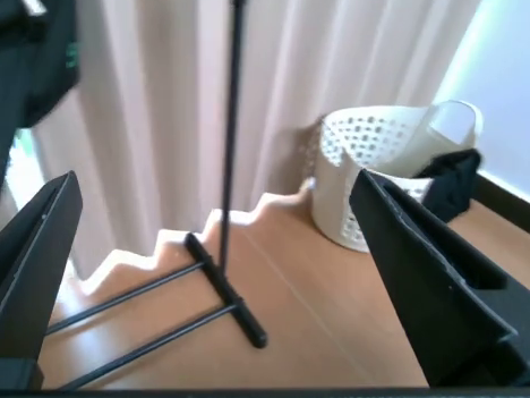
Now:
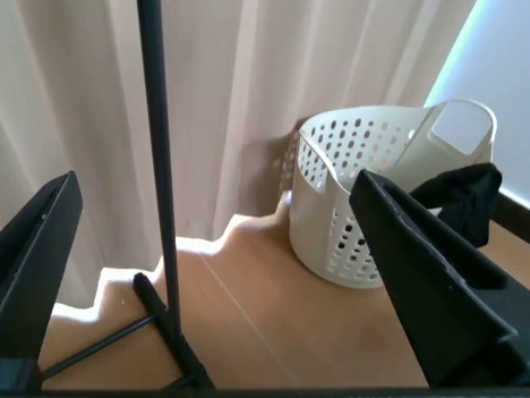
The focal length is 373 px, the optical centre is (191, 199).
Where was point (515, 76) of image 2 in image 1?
[502, 84]
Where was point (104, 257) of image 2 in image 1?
[163, 221]
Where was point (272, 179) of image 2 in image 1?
[297, 163]
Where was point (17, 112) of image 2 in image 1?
[129, 93]
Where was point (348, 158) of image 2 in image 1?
[362, 149]
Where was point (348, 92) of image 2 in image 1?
[363, 92]
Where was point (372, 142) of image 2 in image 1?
[382, 136]
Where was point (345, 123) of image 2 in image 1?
[360, 119]
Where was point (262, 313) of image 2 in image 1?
[288, 267]
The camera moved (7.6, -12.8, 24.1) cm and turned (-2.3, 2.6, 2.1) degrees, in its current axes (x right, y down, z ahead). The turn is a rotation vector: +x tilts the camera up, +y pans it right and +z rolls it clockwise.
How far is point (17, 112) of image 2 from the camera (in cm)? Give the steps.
Same point in image 1: (129, 93)
Lens distortion: small
With the camera's turn undone = (129, 93) rotated by (2.3, -2.6, -2.1) degrees = (106, 78)
Parallax in x = 106 - 17 = 89 px
Pixels from centre = 106 - 191 = -85 px
Depth = (focal length · move right - pixels from centre · move ahead) / parallax = (373 · 7.6 - (-85) · 24.1) / 89 = (2834.8 - (-2048.5)) / 89 = 4883.3 / 89 = 54.9 cm
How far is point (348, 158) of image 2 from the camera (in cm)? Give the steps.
Same point in image 1: (362, 149)
Lens distortion: small
With the camera's turn undone = (362, 149) rotated by (2.3, -2.6, -2.1) degrees = (341, 129)
Parallax in y = 129 - 158 = -29 px
Pixels from centre = 129 - 199 = -70 px
Depth = (focal length · move down - pixels from centre · move ahead) / parallax = (373 · (-12.8) - (-70) · 24.1) / (-29) = (-4774.4 - (-1687)) / (-29) = -3087.4 / (-29) = 106.5 cm
